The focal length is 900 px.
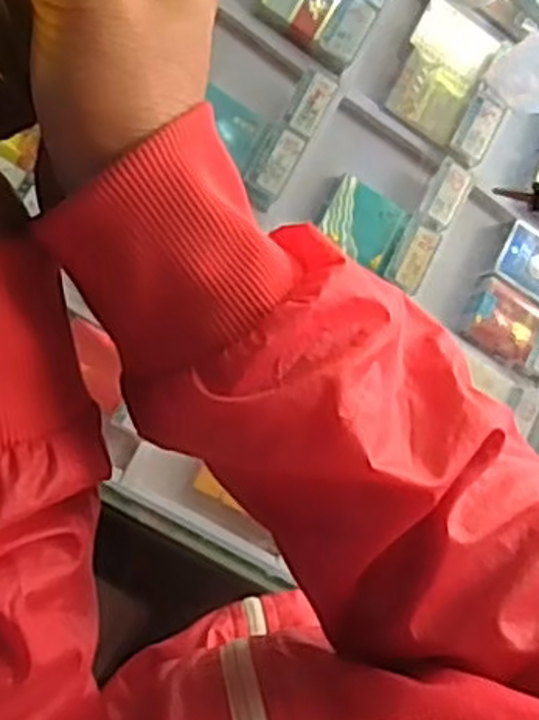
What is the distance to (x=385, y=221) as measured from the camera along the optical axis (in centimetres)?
73.2

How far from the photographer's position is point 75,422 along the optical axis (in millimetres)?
276

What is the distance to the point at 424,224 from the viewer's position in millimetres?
743

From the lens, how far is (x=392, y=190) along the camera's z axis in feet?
2.430

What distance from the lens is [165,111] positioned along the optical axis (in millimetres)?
240

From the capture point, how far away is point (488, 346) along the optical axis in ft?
2.480

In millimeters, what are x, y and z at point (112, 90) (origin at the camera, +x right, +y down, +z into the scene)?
(-41, -71, 233)

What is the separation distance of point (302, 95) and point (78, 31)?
1.659 ft

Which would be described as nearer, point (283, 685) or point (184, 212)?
point (184, 212)

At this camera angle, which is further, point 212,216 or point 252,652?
point 252,652

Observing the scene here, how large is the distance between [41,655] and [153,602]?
0.952m

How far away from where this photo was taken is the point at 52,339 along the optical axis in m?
0.274

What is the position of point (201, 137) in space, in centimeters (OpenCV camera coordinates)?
(-1.9, -6.2, 25.0)

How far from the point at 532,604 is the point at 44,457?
0.155m

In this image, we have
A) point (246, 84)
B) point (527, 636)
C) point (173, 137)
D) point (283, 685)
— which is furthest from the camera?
point (246, 84)

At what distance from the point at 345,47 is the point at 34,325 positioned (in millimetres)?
529

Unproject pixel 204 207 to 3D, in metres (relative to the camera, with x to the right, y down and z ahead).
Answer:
(-0.018, -0.042, 0.245)

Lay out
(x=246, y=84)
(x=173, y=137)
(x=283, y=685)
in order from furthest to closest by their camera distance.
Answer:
(x=246, y=84)
(x=283, y=685)
(x=173, y=137)

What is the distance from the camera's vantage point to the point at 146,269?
0.248m

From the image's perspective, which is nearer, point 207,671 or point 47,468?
point 47,468

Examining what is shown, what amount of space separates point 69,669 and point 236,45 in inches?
21.69

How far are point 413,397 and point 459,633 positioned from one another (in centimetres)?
7.3

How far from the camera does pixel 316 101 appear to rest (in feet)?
2.324
